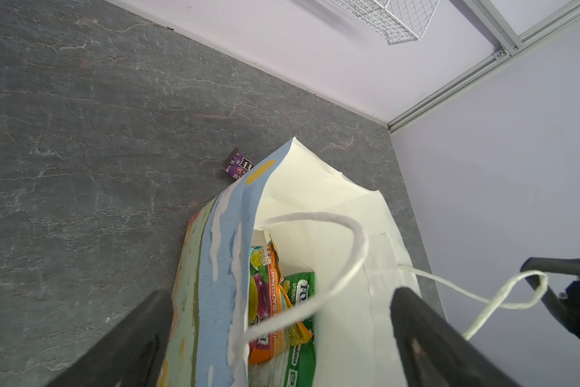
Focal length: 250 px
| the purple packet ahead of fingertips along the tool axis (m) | 0.358 |
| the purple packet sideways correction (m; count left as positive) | 0.068 |
